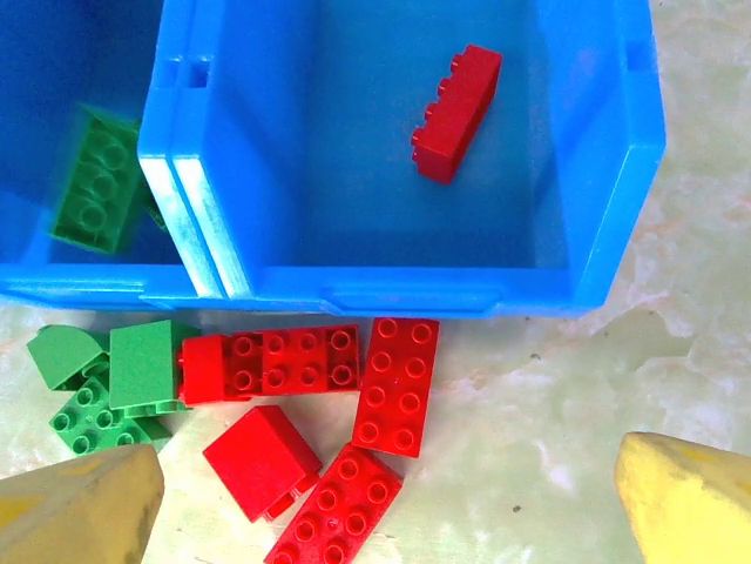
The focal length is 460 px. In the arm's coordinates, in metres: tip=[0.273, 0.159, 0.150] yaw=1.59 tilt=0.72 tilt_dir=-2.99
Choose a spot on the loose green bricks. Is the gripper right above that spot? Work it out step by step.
Loose green bricks: pixel (141, 364)
Spot straight below the gripper: (418, 434)
Error right in the image ≈ -0.129 m
Error up in the image ≈ 0.034 m
Image right, in the arm's axes = (cos(yaw), sin(yaw)) = (cos(1.59), sin(1.59)) = (-0.019, 1.000)
Image up, in the arm's axes = (-sin(yaw), cos(yaw)) = (-1.000, -0.019)
Move = error right × image right + error up × image up = -0.129 × (-0.019, 1.000) + 0.034 × (-1.000, -0.019) = (-0.032, -0.130) m
Goal = tip + move = (0.273, 0.159) + (-0.032, -0.130) = (0.241, 0.029) m
Length of the move = √((-0.032)² + (-0.130)²) = 0.134 m
Lined up (within 0.02 m)? 0.134 ≥ 0.02, so no
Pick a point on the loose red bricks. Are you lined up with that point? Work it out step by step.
Loose red bricks: pixel (397, 385)
Spot straight below the gripper: (418, 434)
Error right in the image ≈ -0.009 m
Error up in the image ≈ 0.021 m
Image right, in the arm's axes = (cos(yaw), sin(yaw)) = (cos(1.59), sin(1.59)) = (-0.019, 1.000)
Image up, in the arm's axes = (-sin(yaw), cos(yaw)) = (-1.000, -0.019)
Move = error right × image right + error up × image up = -0.009 × (-0.019, 1.000) + 0.021 × (-1.000, -0.019) = (-0.021, -0.009) m
Goal = tip + move = (0.273, 0.159) + (-0.021, -0.009) = (0.252, 0.150) m
Length of the move = √((-0.021)² + (-0.009)²) = 0.023 m
Lined up (within 0.02 m)? 0.023 ≥ 0.02, so no
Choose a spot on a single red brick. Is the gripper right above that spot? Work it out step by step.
Single red brick: pixel (457, 112)
Spot straight below the gripper: (418, 434)
Error right in the image ≈ 0.028 m
Error up in the image ≈ 0.152 m
Image right, in the arm's axes = (cos(yaw), sin(yaw)) = (cos(1.59), sin(1.59)) = (-0.019, 1.000)
Image up, in the arm's axes = (-sin(yaw), cos(yaw)) = (-1.000, -0.019)
Move = error right × image right + error up × image up = 0.028 × (-0.019, 1.000) + 0.152 × (-1.000, -0.019) = (-0.153, 0.025) m
Goal = tip + move = (0.273, 0.159) + (-0.153, 0.025) = (0.120, 0.184) m
Length of the move = √((-0.153)² + 0.025²) = 0.155 m
Lined up (within 0.02 m)? 0.155 ≥ 0.02, so no
